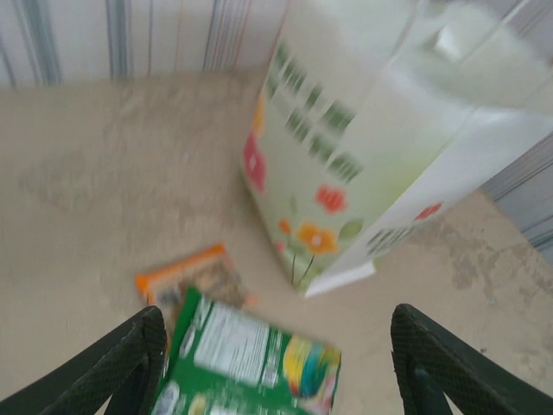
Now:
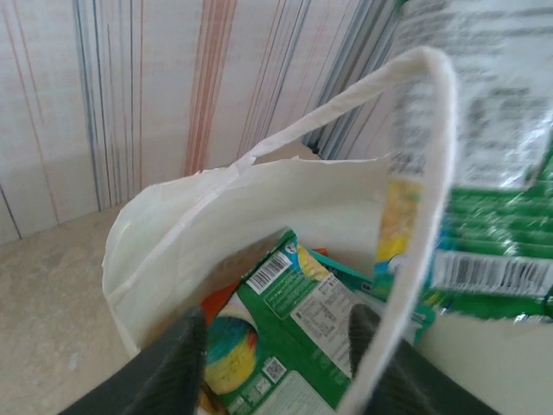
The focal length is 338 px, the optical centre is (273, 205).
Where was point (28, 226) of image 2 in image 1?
[156, 63]
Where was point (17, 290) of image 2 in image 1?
[148, 103]
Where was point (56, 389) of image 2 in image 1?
[176, 166]
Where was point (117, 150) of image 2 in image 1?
[229, 14]
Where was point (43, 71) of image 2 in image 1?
out of view
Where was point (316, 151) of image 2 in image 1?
hidden
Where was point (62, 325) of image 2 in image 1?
[178, 132]
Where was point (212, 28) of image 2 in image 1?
out of view
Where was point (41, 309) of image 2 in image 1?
[164, 119]
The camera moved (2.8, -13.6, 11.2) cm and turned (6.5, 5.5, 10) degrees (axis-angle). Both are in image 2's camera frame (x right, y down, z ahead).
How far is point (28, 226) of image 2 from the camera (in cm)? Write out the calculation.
Match in image 1: (156, 63)
Lens distortion: small
Without the rotation = (156, 63) rotated by (-6.5, -5.5, -10) degrees = (104, 126)
Shift in y = 126 - 226 = -100 px
Pixels from centre = 126 - 205 = -79 px
Depth = (focal length * move down - pixels from centre * move ahead) / shift = (338 * (-13.6) - (-79) * 11.2) / (-100) = (-4596.8 - (-884.8)) / (-100) = -3712 / (-100) = 37.1 cm
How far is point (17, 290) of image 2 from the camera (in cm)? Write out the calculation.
Match in image 1: (148, 103)
Lens distortion: small
Without the rotation = (148, 103) rotated by (-6.5, -5.5, -10) degrees = (100, 166)
Shift in y = 166 - 290 = -124 px
Pixels from centre = 166 - 205 = -39 px
Depth = (focal length * move down - pixels from centre * move ahead) / shift = (338 * (-13.6) - (-39) * 11.2) / (-124) = (-4596.8 - (-436.8)) / (-124) = -4160 / (-124) = 33.5 cm
